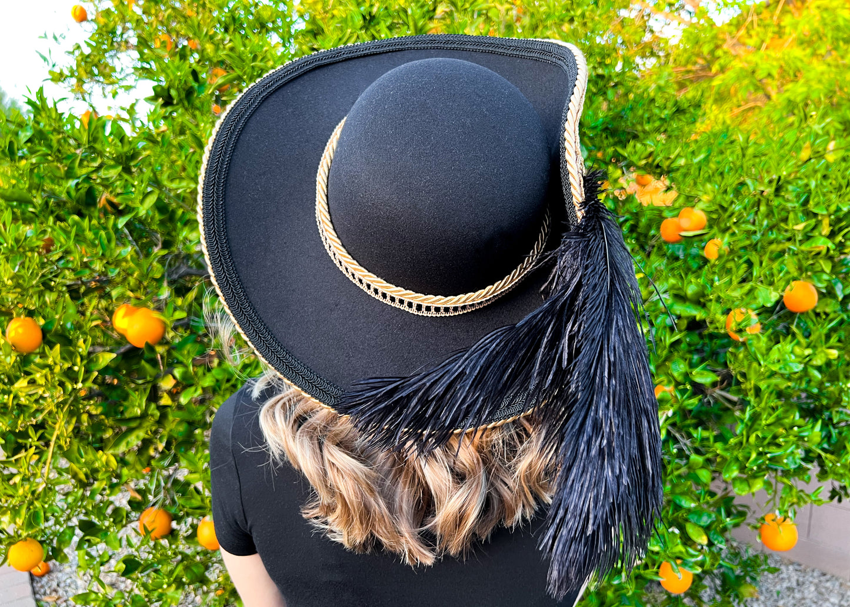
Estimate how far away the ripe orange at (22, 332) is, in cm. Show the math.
Edges: (6, 335), (42, 335)
Real size ≈ 9.0 cm
Size in pixels = 42 - 6 = 36 px
Focal length ≈ 530 px
Distance = focal length * real size / size in pixels = 530 * 9.0 / 36 = 132.5 cm
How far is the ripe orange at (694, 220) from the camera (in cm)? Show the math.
Edges: (678, 219), (706, 219)
Real size ≈ 8.6 cm
Size in pixels = 706 - 678 = 28 px
Distance = focal length * real size / size in pixels = 530 * 8.6 / 28 = 162.8 cm
